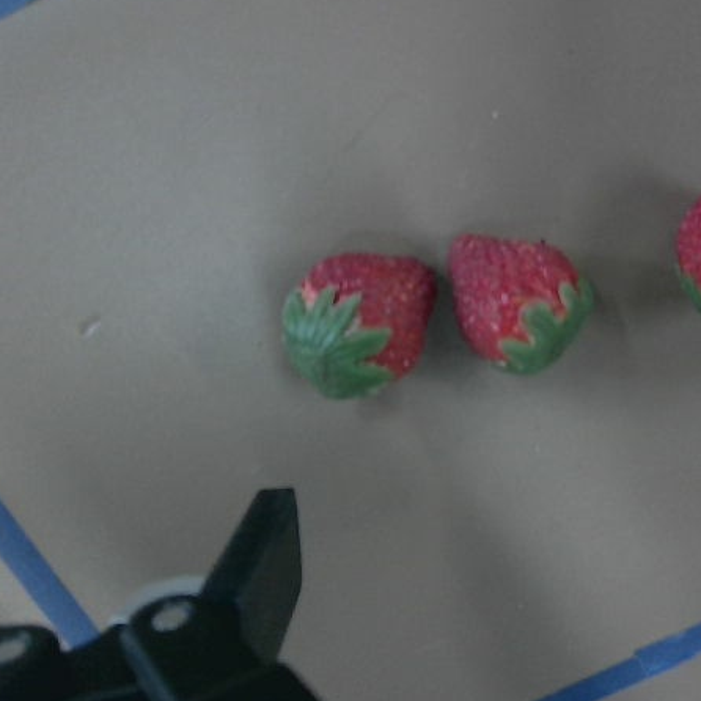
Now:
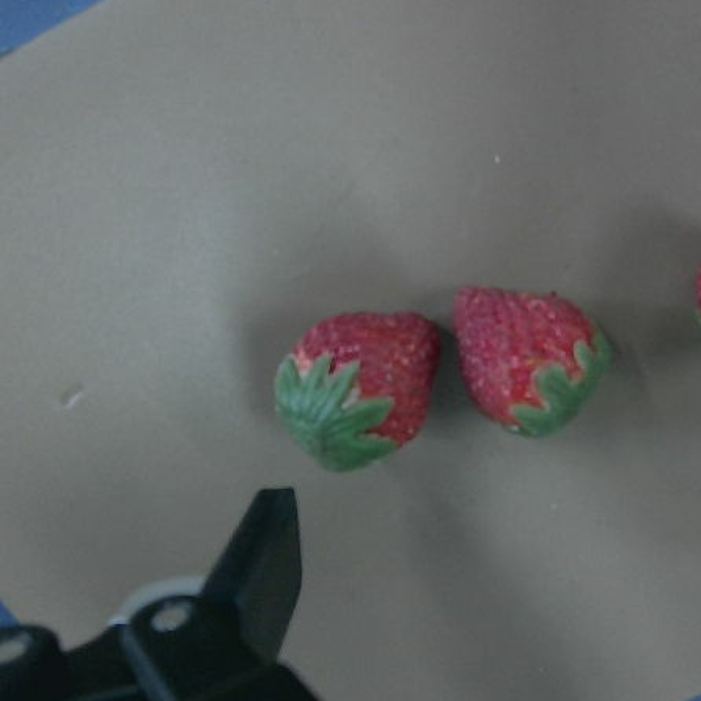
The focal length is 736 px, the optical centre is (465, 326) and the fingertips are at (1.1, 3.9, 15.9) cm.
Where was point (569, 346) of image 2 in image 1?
[555, 286]
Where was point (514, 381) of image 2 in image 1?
[503, 317]
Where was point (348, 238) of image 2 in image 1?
[353, 183]
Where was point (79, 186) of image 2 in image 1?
[104, 125]
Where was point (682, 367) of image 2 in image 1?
[661, 317]
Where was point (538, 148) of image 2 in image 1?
[533, 106]
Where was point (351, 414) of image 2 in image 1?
[352, 341]
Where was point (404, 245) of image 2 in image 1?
[406, 193]
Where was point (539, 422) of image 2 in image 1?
[525, 356]
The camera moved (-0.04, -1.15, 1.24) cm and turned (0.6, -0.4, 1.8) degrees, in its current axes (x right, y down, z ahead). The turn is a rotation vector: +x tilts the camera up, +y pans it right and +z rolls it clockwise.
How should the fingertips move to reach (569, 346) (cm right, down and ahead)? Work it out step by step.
Match in image 1: (555, 286)
Lens distortion: small
Without the rotation = (555, 286) rotated by (-0.6, 0.4, -1.8) degrees = (559, 291)
Disparity in y = 291 − 346 = -55 px
Pixels from centre = 291 − 326 = -35 px
Depth = (focal length × move down − pixels from centre × move ahead) ÷ disparity = (736 × (-1.15) − (-35) × 1.24) ÷ (-55) = (-846.4 − (-43.4)) ÷ (-55) = -803 ÷ (-55) = 14.6 cm
Right of the camera = (x − centre x) × depth ÷ focal length = (569 − 465) × 14.6 ÷ 736 = 2.1 cm
Down from the camera = (y − centre y) × depth ÷ focal length = (346 − 326) × 14.6 ÷ 736 = 0.4 cm
Offset = (right, down, depth) − fingertips = (2.1, 0.4, 14.6) − (1.1, 3.9, 15.9) = (1.0, -3.5, -1.3) cm
Between the fingers? no
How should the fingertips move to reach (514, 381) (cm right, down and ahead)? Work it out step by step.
Match in image 1: (503, 317)
Lens distortion: small
Without the rotation = (503, 317) rotated by (-0.6, 0.4, -1.8) degrees = (508, 323)
Disparity in y = 323 − 381 = -58 px
Pixels from centre = 323 − 326 = -3 px
Depth = (focal length × move down − pixels from centre × move ahead) ÷ disparity = (736 × (-1.15) − (-3) × 1.24) ÷ (-58) = (-846.4 − (-3.72)) ÷ (-58) = -842.68 ÷ (-58) = 14.5 cm
Right of the camera = (x − centre x) × depth ÷ focal length = (514 − 465) × 14.5 ÷ 736 = 1.0 cm
Down from the camera = (y − centre y) × depth ÷ focal length = (381 − 326) × 14.5 ÷ 736 = 1.1 cm
Offset = (right, down, depth) − fingertips = (1.0, 1.1, 14.5) − (1.1, 3.9, 15.9) = (-0.1, -2.8, -1.4) cm
Between the fingers? no
